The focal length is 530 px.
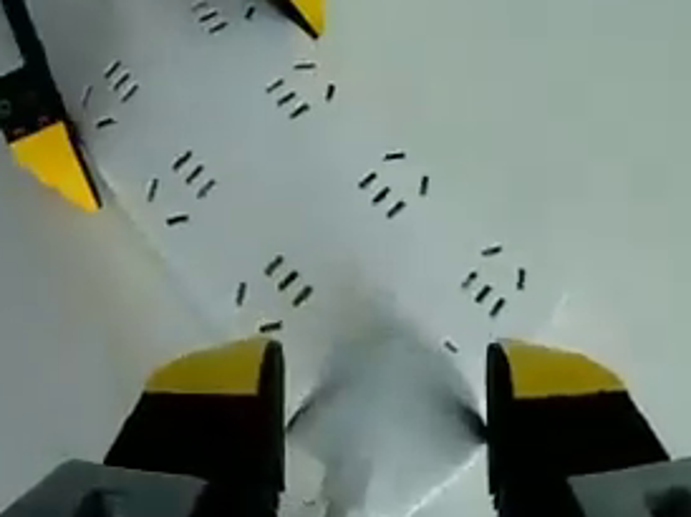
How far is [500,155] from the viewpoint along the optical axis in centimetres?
20.5

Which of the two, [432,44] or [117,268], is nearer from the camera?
[117,268]

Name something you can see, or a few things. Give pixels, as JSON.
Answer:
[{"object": "white charger", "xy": [392, 427]}]

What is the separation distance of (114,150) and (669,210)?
23.6 centimetres

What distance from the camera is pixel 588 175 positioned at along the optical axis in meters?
0.206

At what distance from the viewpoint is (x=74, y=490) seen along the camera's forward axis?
0.209ft

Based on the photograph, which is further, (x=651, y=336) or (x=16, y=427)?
(x=651, y=336)

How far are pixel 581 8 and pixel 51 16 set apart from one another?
10.10 inches

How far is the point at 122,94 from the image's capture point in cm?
19.7

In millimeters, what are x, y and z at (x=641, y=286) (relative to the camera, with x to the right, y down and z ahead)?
(122, 18, 200)

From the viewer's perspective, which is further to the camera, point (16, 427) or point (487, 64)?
point (487, 64)

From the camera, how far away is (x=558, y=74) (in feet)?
0.697

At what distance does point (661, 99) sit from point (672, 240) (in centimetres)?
7.0

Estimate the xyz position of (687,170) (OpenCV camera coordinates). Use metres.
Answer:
(0.158, -0.032, 0.209)

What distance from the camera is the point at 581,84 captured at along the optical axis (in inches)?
8.37

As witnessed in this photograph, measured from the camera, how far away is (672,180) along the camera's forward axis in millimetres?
208

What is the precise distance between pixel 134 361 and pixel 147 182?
0.222ft

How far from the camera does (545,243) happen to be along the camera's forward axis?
201 mm
